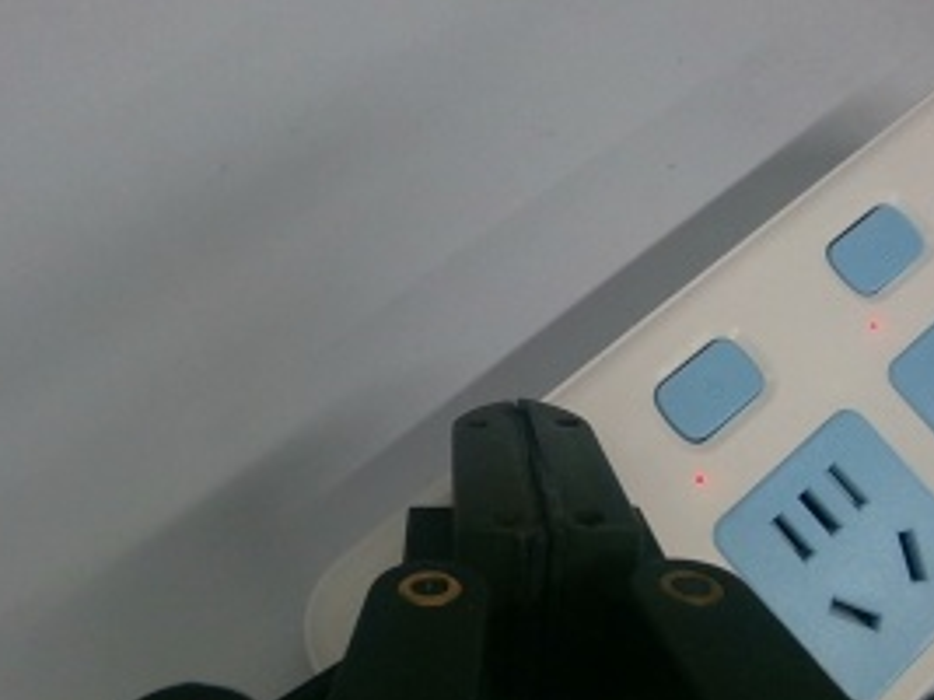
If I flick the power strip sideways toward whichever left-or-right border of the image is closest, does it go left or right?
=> Right
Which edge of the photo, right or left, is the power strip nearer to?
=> Right
